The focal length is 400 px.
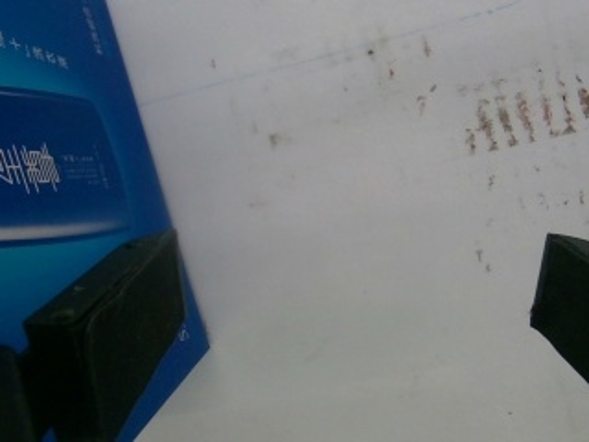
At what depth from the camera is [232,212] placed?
25.7 centimetres

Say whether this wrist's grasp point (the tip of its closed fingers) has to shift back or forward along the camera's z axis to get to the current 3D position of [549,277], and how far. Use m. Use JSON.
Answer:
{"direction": "back", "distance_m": 0.029}

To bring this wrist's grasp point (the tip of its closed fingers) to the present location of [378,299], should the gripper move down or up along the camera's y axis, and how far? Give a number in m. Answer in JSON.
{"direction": "down", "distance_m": 0.042}

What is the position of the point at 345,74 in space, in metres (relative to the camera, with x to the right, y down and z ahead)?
(0.030, -0.086, 0.234)

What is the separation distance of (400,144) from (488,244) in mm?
81

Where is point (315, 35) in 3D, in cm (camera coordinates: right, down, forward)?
(1.3, -10.9, 23.4)

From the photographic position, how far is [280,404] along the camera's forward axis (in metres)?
0.273

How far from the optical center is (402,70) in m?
0.230

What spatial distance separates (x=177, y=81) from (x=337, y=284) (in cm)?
16.0

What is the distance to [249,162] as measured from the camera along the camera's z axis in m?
0.251

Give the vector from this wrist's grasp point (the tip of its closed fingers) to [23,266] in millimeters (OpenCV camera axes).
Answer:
(-113, 9, 35)

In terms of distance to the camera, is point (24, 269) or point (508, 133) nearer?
point (24, 269)

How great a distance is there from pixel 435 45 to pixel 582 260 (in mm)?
188

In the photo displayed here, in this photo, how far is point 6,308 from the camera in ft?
0.454

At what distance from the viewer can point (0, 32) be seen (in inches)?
6.41

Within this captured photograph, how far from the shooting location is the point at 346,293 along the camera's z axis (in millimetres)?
254

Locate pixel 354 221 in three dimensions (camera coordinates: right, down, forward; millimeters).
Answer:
(37, 1, 247)

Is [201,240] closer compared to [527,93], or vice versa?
[527,93]

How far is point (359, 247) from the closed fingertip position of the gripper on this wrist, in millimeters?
138

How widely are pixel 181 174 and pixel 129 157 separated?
3.5cm

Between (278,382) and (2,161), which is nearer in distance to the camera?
(2,161)

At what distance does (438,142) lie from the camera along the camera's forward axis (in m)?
0.232

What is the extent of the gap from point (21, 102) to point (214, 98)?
0.350ft

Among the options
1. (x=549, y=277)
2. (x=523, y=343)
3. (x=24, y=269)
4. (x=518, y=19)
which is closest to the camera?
(x=549, y=277)

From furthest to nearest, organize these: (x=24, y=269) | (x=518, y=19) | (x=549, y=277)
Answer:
(x=518, y=19) → (x=24, y=269) → (x=549, y=277)

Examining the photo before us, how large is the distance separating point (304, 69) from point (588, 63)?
6.33 inches

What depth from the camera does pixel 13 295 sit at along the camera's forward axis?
0.465 ft
